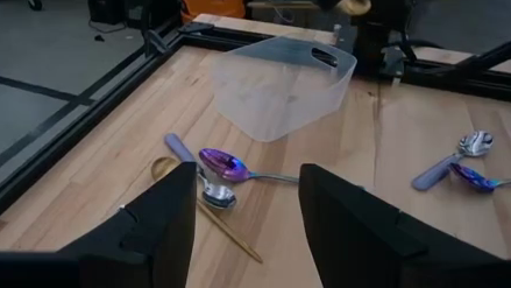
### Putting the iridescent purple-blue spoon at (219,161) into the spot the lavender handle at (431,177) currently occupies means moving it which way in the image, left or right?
right

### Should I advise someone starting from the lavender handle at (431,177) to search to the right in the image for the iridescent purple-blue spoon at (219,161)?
no

